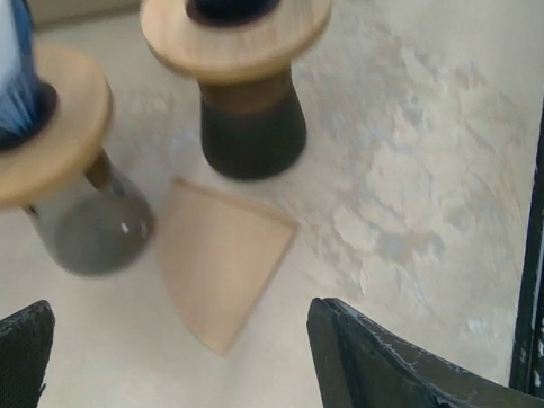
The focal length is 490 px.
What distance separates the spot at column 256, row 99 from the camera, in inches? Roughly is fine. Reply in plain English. The camera sees the spot at column 256, row 99 at a depth of 13 inches.
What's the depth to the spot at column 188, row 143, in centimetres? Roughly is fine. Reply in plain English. The spot at column 188, row 143 lies at roughly 44 centimetres from the camera.
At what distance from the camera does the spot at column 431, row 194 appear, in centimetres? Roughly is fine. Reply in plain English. The estimated depth of the spot at column 431, row 194 from the camera is 39 centimetres.
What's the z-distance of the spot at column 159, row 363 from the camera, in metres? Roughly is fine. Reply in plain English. In this image, the depth of the spot at column 159, row 363 is roughly 0.33 metres.
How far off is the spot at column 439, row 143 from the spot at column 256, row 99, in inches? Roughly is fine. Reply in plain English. As the crow flies, the spot at column 256, row 99 to the spot at column 439, row 143 is 7 inches.
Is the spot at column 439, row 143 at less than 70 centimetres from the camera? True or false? True.
